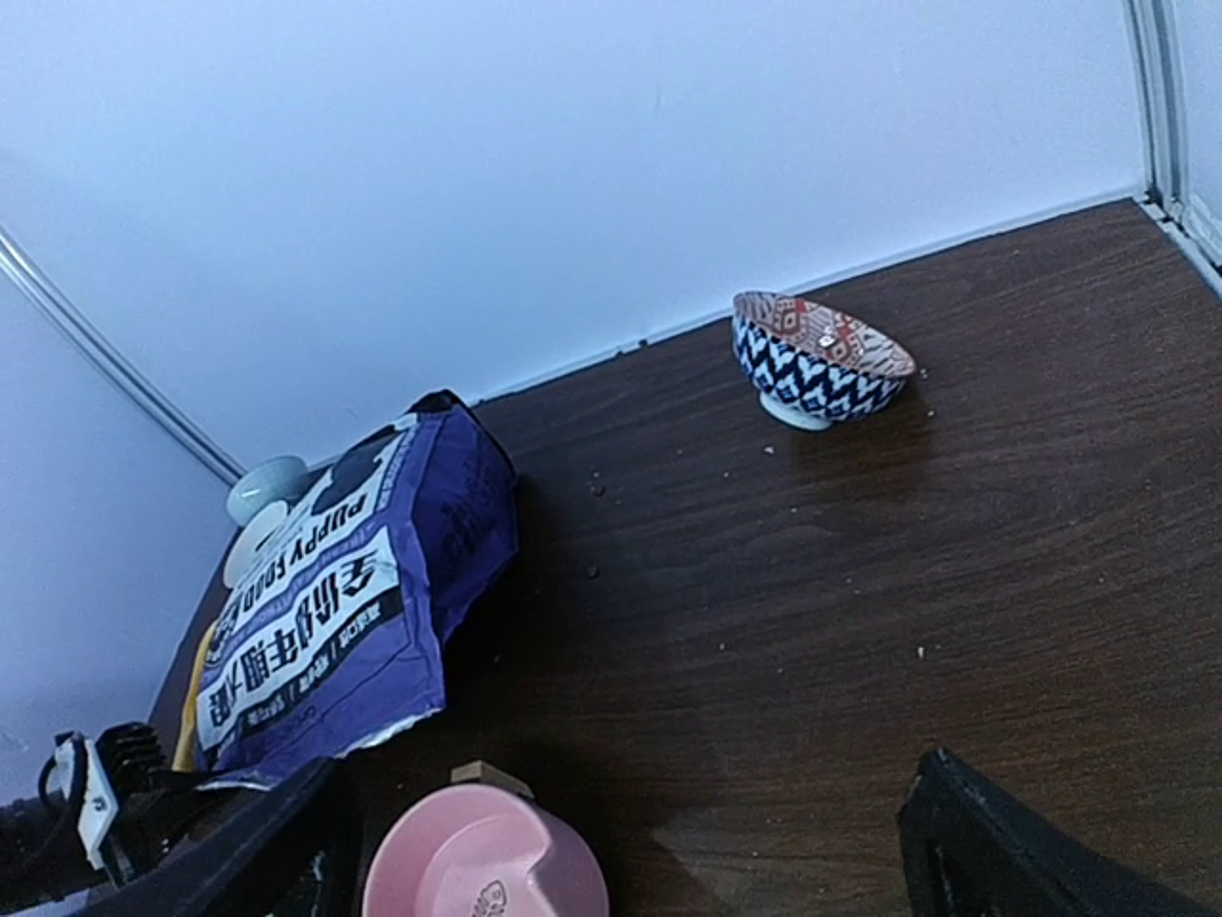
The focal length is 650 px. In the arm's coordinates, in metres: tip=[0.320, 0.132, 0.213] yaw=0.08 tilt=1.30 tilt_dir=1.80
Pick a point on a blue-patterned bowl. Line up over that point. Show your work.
Blue-patterned bowl: at (821, 367)
Where the gripper would land: (872, 904)
Gap right in the picture ≈ 0.050 m (measured in the arm's xy plane; from this camera angle, the point appears left of the landing spot)
Gap up in the picture ≈ 0.239 m
Picture right, in the arm's axes = (cos(yaw), sin(yaw)) = (cos(0.08), sin(0.08)) = (0.997, 0.080)
Picture up, in the arm's axes = (-sin(yaw), cos(yaw)) = (-0.080, 0.997)
Move = gap right × picture right + gap up × picture up = 0.050 × (0.997, 0.080) + 0.239 × (-0.080, 0.997) = (0.031, 0.242) m
New position = tip + move = (0.320, 0.132) + (0.031, 0.242) = (0.351, 0.374) m
Distance to move = √(0.031² + 0.242²) = 0.244 m
Lined up already (within 0.02 m)? 0.244 ≥ 0.02, so no
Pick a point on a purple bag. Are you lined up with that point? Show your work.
Purple bag: at (337, 621)
Where the gripper would land: (872, 904)
Gap right in the picture ≈ -0.222 m
Gap up in the picture ≈ 0.146 m
Picture right, in the arm's axes = (cos(yaw), sin(yaw)) = (cos(0.08), sin(0.08)) = (0.997, 0.080)
Picture up, in the arm's axes = (-sin(yaw), cos(yaw)) = (-0.080, 0.997)
Move = gap right × picture right + gap up × picture up = -0.222 × (0.997, 0.080) + 0.146 × (-0.080, 0.997) = (-0.233, 0.128) m
New position = tip + move = (0.320, 0.132) + (-0.233, 0.128) = (0.087, 0.260) m
Distance to move = √((-0.233)² + 0.128²) = 0.266 m
Lined up (within 0.02 m)? 0.266 ≥ 0.02, so no
